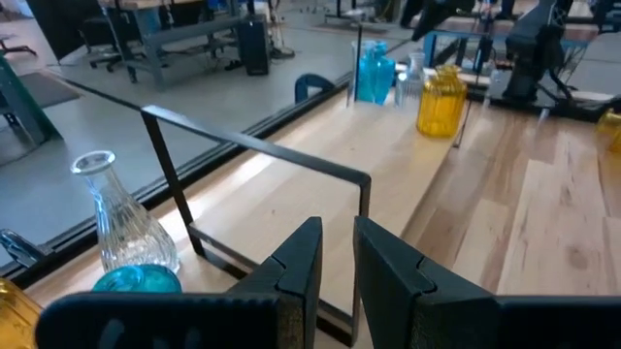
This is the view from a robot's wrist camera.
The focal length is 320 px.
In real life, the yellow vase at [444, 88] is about 10 centimetres long.
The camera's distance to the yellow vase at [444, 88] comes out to 43 centimetres.
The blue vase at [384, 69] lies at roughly 64 centimetres from the camera.
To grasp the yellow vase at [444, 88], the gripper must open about 6 centimetres.
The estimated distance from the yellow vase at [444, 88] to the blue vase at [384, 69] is 23 centimetres.
